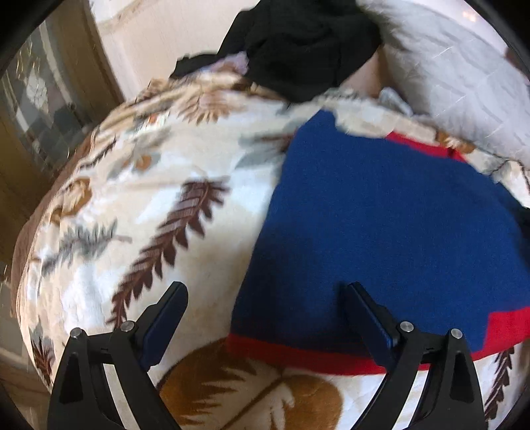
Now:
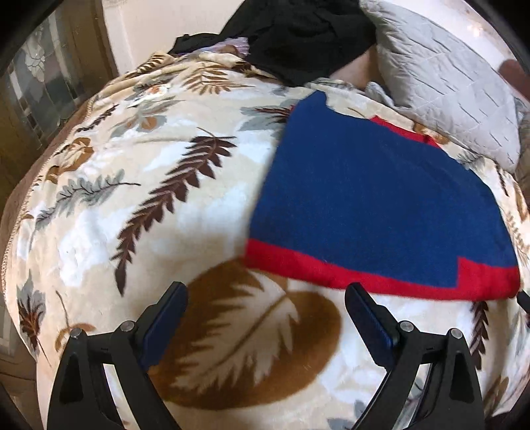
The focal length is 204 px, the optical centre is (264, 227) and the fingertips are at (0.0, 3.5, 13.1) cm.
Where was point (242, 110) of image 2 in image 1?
[241, 141]
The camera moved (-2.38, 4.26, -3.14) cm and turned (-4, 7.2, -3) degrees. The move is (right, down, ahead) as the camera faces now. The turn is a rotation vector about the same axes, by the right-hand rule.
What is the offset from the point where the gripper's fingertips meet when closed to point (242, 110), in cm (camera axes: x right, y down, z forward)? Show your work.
In image 1: (241, 141)
Lens distortion: significant, but it mostly cancels in the depth
Without the rotation = (241, 141) rotated by (4, -7.2, 3) degrees = (219, 120)
Parallax in x = 219 - 242 = -23 px
Pixels from centre = 219 - 264 = -45 px
Depth = (focal length · move right - pixels from centre · move ahead) / parallax = (204 · (-2.38) - (-45) · (-3.14)) / (-23) = (-485.52 - 141.3) / (-23) = -626.82 / (-23) = 27.3 cm
Right of the camera ≈ -3.2 cm
Down from the camera ≈ -17.9 cm
Offset = (right, down, depth) - fingertips = (-3.2, -17.9, 27.3) - (0.0, 3.5, 13.1) = (-3.2, -21.4, 14.2) cm
Is that point where the fingertips would close? no
